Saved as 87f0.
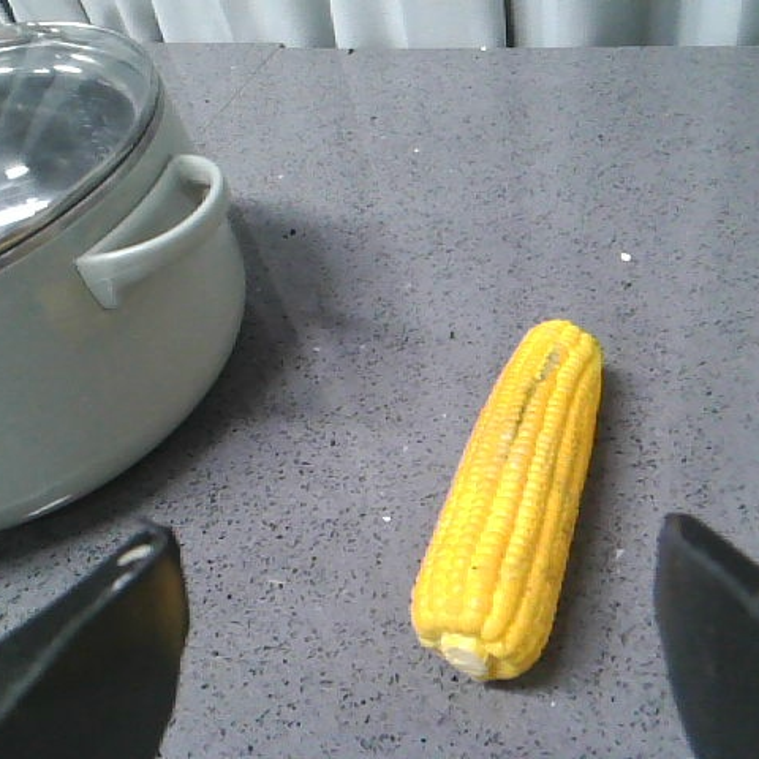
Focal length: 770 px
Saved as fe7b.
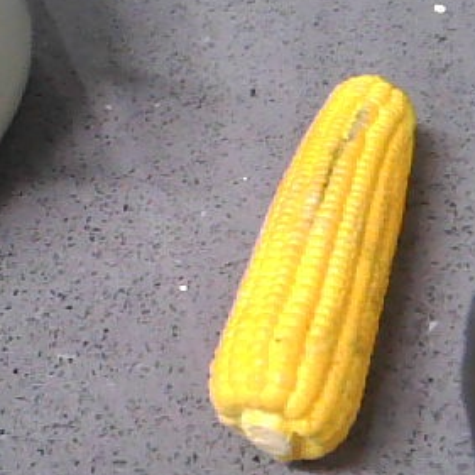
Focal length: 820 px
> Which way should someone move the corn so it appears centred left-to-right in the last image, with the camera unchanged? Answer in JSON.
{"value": "left"}
